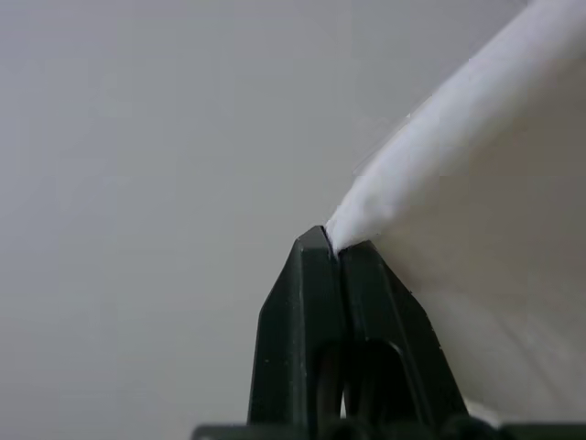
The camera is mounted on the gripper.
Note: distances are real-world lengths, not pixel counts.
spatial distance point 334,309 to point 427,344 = 2 cm
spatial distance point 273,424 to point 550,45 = 17 cm
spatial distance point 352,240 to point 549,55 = 13 cm
